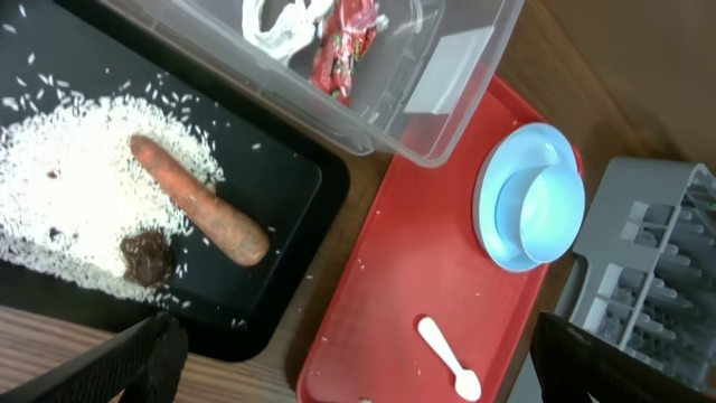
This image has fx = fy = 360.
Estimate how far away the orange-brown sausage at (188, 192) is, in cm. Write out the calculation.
Real size ≈ 12.8 cm
Edge pixels: (129, 140), (262, 258)
Apparent size = √((262 - 129)² + (258 - 140)²) = 178 px
Depth = focal length · real size / apparent size = 360 · 12.8 / 178 = 25.9 cm
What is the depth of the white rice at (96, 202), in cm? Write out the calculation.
Real size ≈ 13.8 cm
Edge pixels: (70, 280), (132, 98)
Apparent size = √((132 - 70)² + (280 - 98)²) = 192 px
Depth = focal length · real size / apparent size = 360 · 13.8 / 192 = 25.9 cm
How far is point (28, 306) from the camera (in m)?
0.246
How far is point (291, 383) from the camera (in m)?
0.355
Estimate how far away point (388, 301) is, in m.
0.394
